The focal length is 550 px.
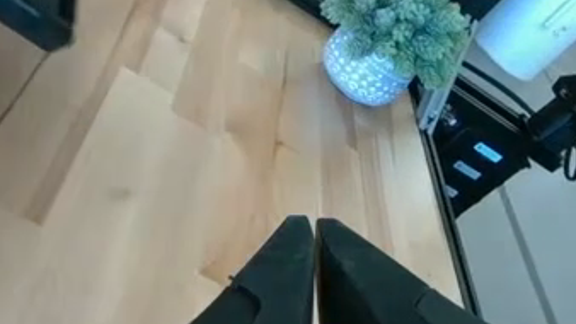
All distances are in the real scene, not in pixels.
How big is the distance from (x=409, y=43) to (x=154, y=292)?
35.5 centimetres

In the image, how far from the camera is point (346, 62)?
1.770 ft

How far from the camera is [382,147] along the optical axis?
53.4 centimetres

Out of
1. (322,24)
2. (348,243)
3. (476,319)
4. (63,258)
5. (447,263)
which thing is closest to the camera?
(476,319)

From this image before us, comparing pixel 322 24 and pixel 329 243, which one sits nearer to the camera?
pixel 329 243

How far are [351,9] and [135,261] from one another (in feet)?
1.126

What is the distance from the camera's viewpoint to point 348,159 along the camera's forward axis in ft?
1.563

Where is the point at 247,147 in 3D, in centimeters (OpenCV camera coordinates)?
(-2.9, -1.1, 39.3)

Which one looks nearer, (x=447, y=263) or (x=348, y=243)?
(x=348, y=243)

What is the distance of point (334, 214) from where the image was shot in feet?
1.338

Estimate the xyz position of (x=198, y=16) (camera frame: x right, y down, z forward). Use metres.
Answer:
(-0.077, -0.126, 0.470)

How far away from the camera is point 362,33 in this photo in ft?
1.724

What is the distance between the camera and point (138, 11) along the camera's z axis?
1.364ft

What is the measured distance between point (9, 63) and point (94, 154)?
0.072 meters

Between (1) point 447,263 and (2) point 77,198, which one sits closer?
(2) point 77,198

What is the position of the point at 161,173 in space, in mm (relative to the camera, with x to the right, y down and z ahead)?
(-75, 6, 324)

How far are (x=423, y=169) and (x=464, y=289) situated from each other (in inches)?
5.42

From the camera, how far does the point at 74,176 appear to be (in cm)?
28.4

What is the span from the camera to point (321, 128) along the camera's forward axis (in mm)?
480

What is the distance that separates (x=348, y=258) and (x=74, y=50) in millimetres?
307

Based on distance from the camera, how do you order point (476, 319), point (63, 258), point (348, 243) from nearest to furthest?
point (476, 319) → point (348, 243) → point (63, 258)

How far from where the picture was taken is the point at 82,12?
373 mm

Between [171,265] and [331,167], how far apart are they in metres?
0.191
